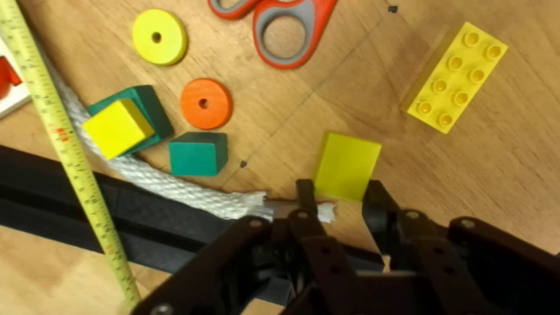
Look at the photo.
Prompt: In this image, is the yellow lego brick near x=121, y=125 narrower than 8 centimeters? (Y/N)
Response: Y

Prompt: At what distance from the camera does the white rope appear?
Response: ~24.8 centimeters

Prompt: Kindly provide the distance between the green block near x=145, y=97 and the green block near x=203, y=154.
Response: ~5.9 centimeters

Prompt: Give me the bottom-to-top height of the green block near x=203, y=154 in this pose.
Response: ~3.5 centimeters

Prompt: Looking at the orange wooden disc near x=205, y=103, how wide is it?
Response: ~3.8 centimeters

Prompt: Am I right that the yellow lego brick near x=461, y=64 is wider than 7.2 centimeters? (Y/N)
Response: N

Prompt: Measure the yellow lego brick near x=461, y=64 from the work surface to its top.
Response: ~2.4 centimeters

